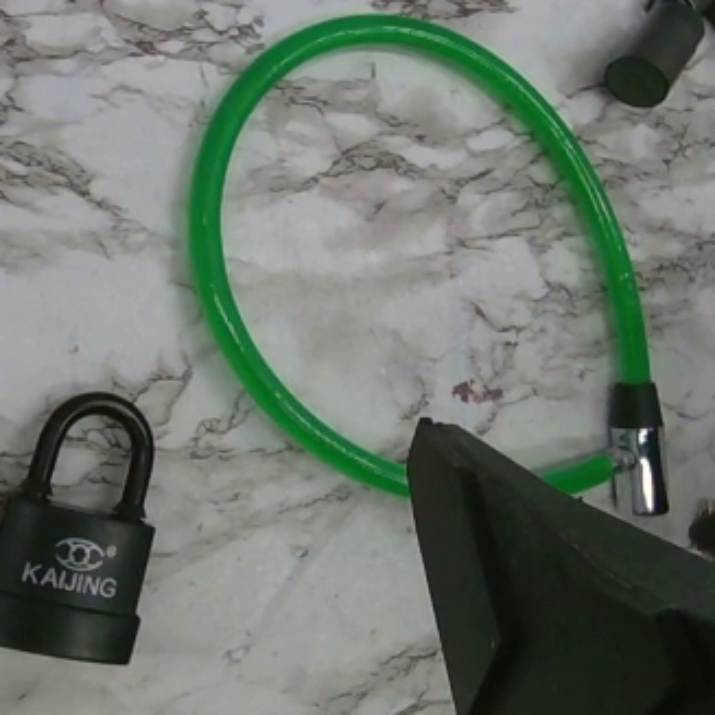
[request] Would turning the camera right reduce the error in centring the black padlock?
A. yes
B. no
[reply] B
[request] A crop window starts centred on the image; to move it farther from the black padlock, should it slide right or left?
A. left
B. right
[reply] B
